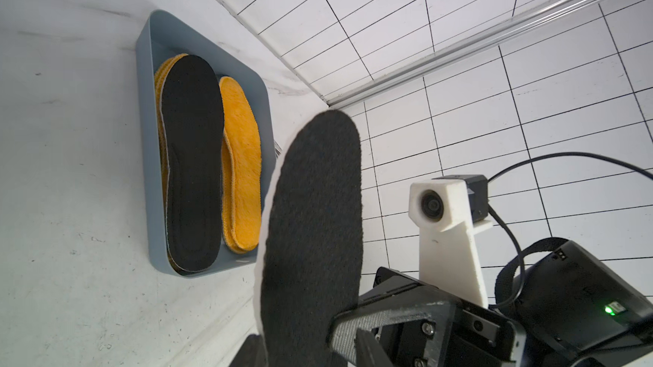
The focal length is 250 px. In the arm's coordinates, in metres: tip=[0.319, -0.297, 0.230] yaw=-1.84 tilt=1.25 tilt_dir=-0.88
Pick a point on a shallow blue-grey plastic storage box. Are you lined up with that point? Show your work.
Shallow blue-grey plastic storage box: at (167, 37)
Where the gripper would land, going straight down: (63, 331)
Offset right in the image ≈ -0.001 m
Offset up in the image ≈ 0.287 m
Image right, in the arm's axes = (cos(yaw), sin(yaw)) = (cos(-1.84), sin(-1.84)) = (-0.266, -0.964)
Image up, in the arm's axes = (-sin(yaw), cos(yaw)) = (0.964, -0.266)
Move = offset right × image right + offset up × image up = -0.001 × (-0.266, -0.964) + 0.287 × (0.964, -0.266) = (0.277, -0.075) m
Target = tip + move = (0.319, -0.297) + (0.277, -0.075) = (0.596, -0.372) m
Distance to move = √(0.277² + (-0.075)²) = 0.287 m
Lined up (within 0.02 m)? 0.287 ≥ 0.02, so no
